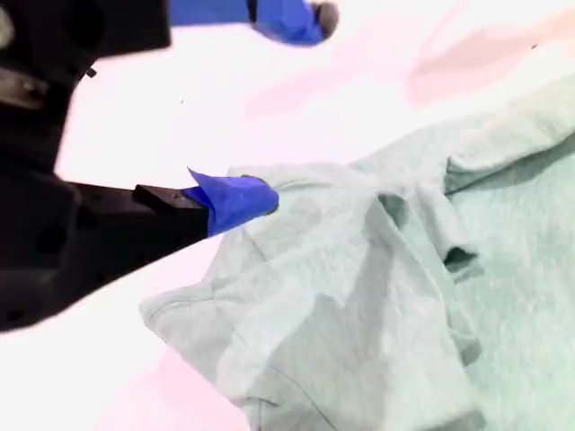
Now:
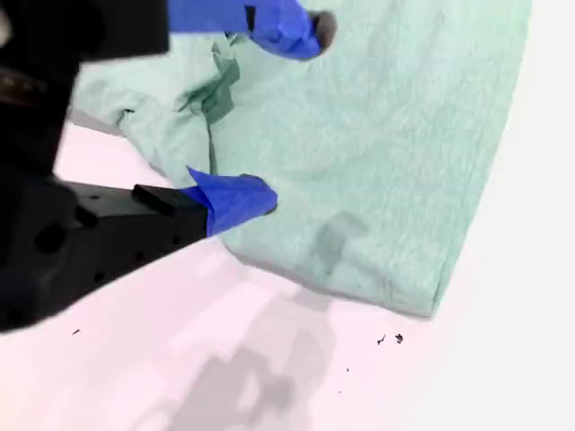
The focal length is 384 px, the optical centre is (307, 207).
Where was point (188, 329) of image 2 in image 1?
out of view
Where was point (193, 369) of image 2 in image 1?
out of view
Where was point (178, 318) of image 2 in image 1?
out of view
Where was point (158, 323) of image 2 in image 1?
out of view
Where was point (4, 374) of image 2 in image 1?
out of view
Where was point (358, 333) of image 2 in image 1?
out of view
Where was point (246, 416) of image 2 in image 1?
out of view
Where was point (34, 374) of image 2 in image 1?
out of view
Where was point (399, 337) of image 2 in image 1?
out of view
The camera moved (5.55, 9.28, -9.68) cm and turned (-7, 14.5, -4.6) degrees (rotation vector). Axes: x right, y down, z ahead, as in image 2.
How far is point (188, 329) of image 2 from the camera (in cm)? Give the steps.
In image 1: out of view, so can't triangulate
Depth by eye: about 18.4 cm
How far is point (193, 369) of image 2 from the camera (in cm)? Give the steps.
In image 1: out of view, so can't triangulate
Depth by eye: about 17.7 cm
